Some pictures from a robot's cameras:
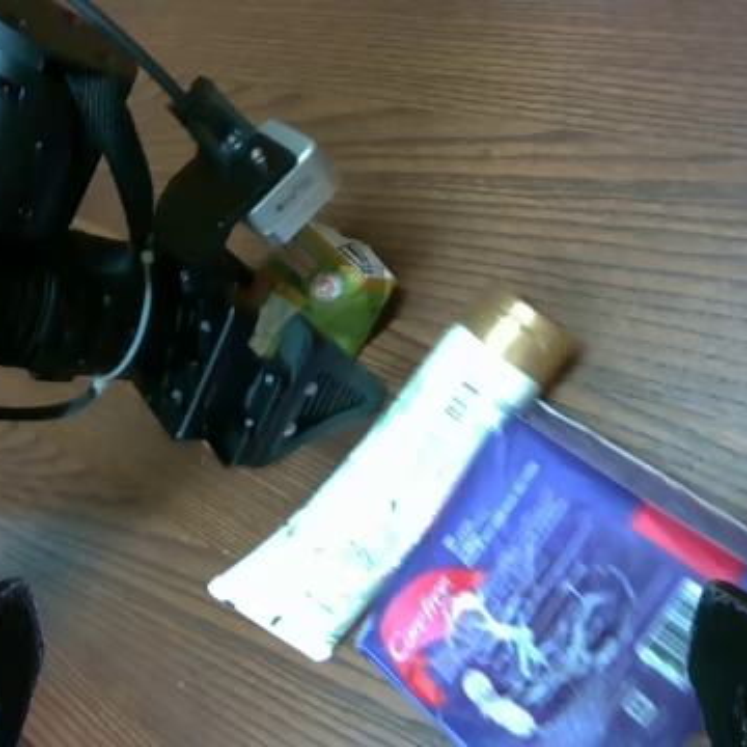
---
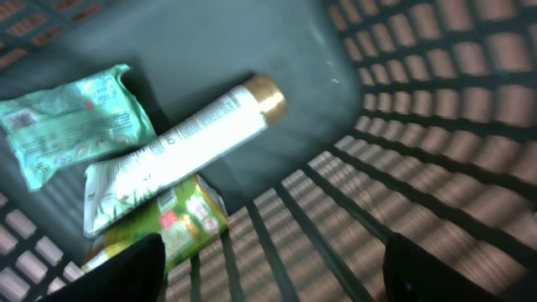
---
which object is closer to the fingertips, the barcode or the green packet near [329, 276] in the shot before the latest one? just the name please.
The barcode.
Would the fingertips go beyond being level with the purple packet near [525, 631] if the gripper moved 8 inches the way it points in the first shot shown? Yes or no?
Yes.
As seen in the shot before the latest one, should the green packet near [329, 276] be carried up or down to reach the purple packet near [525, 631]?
Down.
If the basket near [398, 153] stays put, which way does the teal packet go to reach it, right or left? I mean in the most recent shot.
Right.
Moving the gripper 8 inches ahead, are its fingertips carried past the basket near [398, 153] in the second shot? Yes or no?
Yes.
